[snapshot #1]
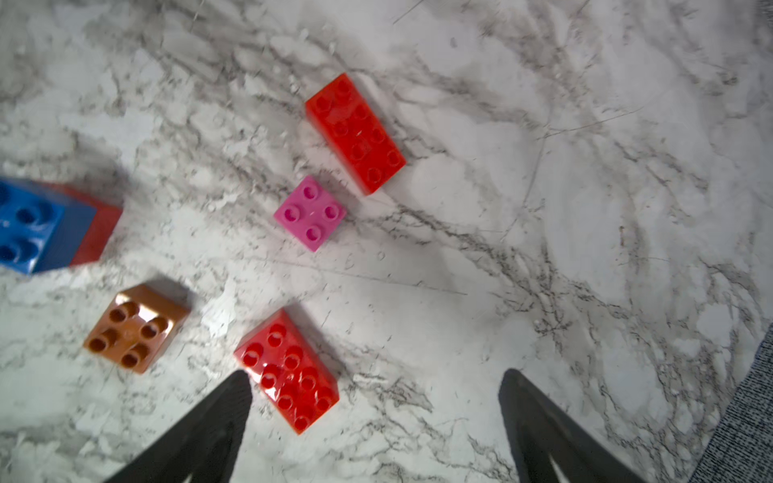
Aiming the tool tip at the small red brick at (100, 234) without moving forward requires 0.153 metres left and 0.022 metres up.
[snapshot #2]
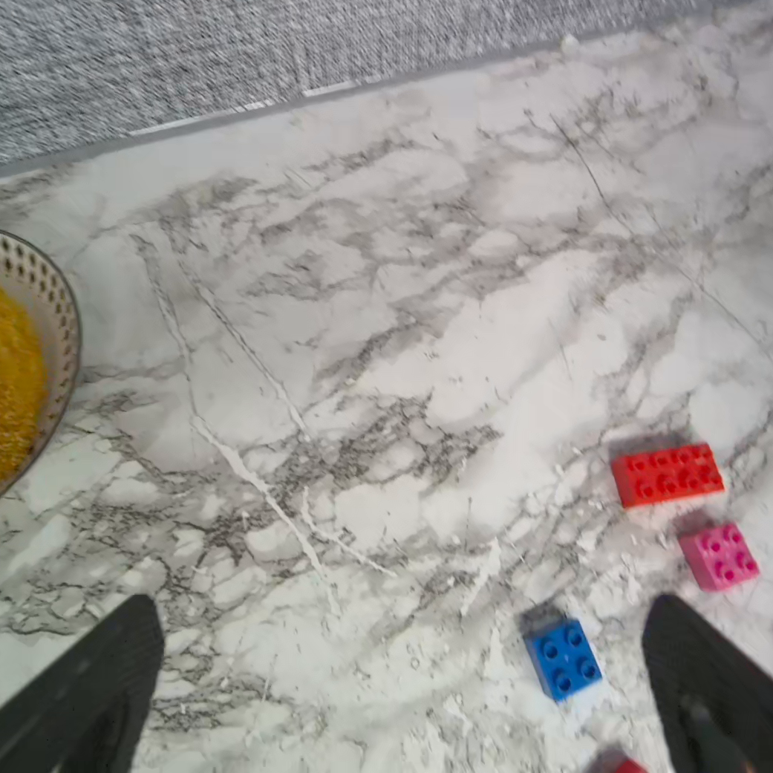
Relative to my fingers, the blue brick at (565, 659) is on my right.
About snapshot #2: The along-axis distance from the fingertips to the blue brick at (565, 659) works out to 0.113 metres.
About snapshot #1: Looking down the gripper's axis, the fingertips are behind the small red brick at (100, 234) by 0.068 metres.
